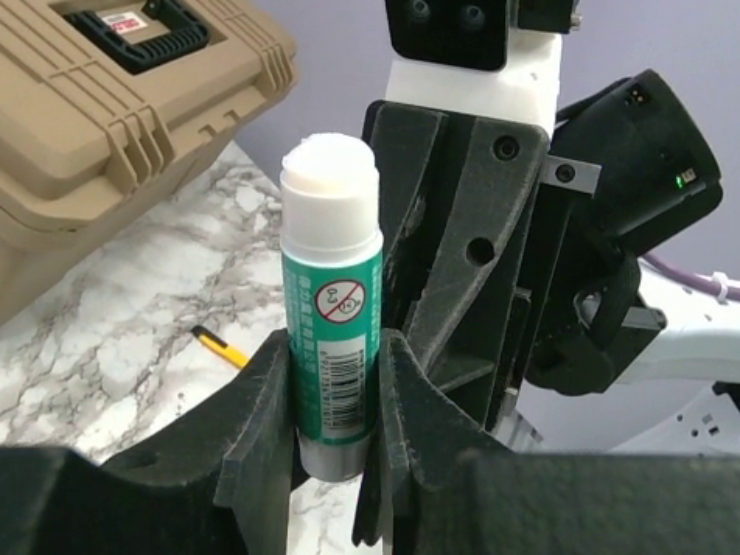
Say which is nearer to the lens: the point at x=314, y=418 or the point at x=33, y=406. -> point at x=314, y=418
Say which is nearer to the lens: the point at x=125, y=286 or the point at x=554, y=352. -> point at x=554, y=352
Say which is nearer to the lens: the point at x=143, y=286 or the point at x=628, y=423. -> point at x=143, y=286
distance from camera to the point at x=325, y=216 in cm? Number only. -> 10.6
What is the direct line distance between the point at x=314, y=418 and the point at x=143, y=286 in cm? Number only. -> 53.8
